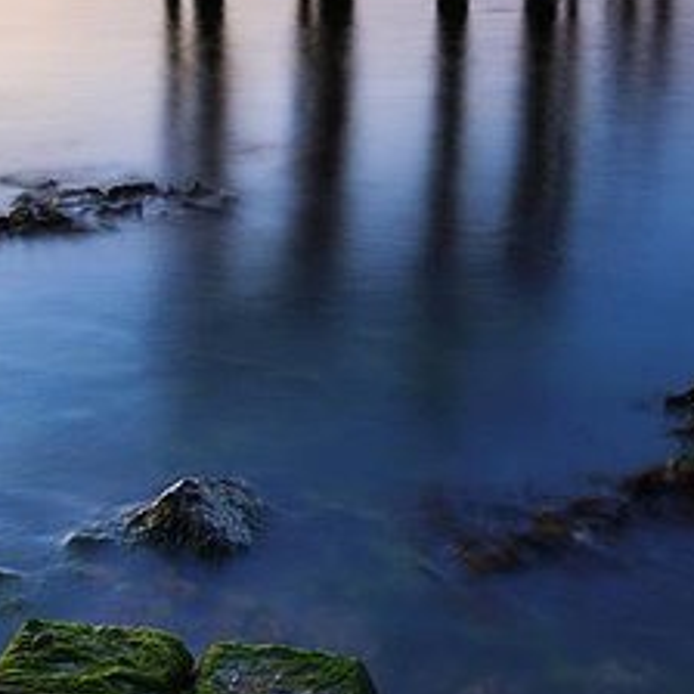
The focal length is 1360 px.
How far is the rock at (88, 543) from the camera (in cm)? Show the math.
Edges: (62, 550), (114, 536)
Actual size ≈ 17.9 cm
Size in pixels = √((114 - 62)² + (550 - 536)²) = 54 px
Distance from the camera = focal length × actual size / size in pixels = 1360 × 17.9 / 54 = 450.8 cm
